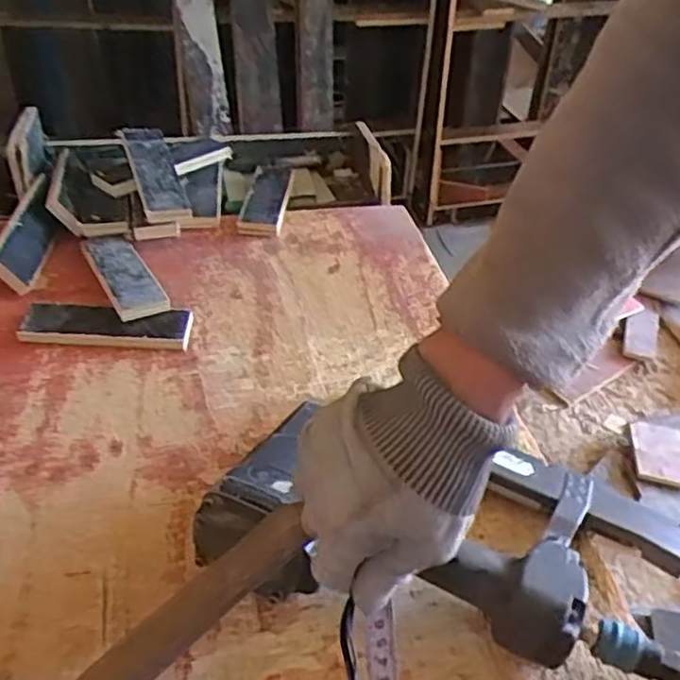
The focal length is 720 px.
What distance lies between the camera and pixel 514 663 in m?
0.49

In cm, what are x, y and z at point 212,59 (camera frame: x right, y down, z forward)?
(-22.4, -49.1, 125.2)

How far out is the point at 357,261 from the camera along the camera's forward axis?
0.85 m

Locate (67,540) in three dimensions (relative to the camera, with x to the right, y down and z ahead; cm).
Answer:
(-20.6, 15.2, 54.2)

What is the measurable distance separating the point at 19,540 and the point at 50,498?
3.9cm

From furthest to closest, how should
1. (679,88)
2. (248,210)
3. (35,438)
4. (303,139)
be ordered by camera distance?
1. (303,139)
2. (248,210)
3. (35,438)
4. (679,88)

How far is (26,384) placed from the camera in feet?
2.15

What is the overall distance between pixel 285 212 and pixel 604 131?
60.2 centimetres

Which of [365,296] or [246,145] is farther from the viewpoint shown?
[246,145]

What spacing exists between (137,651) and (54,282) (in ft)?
1.51

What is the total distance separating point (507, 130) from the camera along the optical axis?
197.8 centimetres

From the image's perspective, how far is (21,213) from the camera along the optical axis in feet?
2.55

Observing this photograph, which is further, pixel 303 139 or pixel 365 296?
pixel 303 139

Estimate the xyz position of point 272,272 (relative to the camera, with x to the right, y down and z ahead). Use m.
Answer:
(-0.076, -0.076, 0.809)

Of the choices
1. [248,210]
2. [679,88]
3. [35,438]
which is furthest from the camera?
[248,210]

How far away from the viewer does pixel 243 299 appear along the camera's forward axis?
2.522ft

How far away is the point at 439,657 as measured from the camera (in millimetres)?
493

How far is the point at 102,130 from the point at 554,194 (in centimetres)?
196.4

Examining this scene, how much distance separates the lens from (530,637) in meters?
0.47

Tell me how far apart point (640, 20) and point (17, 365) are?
0.58m

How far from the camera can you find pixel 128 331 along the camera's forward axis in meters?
0.70

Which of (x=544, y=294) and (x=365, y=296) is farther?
(x=365, y=296)

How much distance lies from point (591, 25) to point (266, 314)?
158.9 cm
